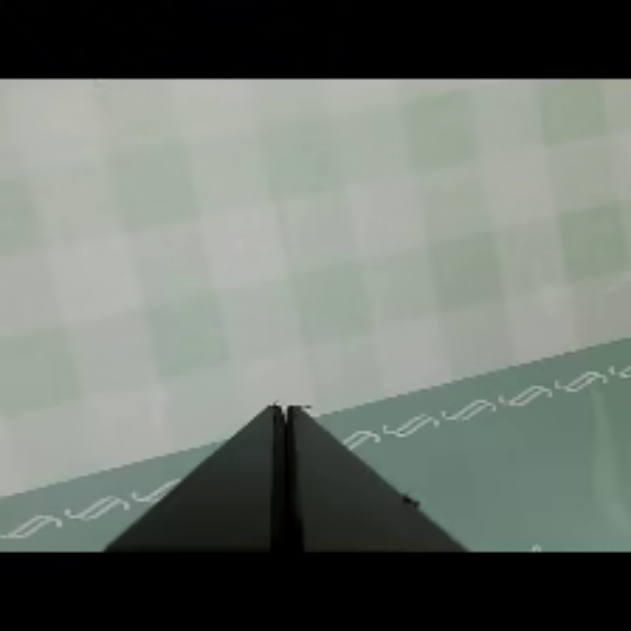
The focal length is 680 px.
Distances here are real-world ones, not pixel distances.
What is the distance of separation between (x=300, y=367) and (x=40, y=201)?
0.516 ft

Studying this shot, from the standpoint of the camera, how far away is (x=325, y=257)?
14.29 inches

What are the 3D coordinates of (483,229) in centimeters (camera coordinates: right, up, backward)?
(10.5, 5.4, -37.7)

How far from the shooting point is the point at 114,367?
0.35 metres

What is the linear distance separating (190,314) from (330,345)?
0.254ft

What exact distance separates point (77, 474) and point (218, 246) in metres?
0.14

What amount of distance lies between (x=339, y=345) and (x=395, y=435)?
61 millimetres

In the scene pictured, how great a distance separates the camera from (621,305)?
0.40 m

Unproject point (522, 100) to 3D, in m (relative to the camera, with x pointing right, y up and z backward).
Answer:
(0.126, 0.125, -0.374)

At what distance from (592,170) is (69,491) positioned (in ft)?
1.10

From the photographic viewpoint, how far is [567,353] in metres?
0.39

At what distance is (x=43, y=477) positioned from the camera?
347 millimetres

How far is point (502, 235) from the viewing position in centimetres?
37.9

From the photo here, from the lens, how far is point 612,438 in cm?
40.0

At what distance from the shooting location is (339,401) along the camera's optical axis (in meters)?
0.37

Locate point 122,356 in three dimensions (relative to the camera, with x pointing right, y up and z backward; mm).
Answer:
(-88, -15, -349)

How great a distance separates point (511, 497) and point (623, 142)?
21.4cm

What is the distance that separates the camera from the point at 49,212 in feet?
1.11
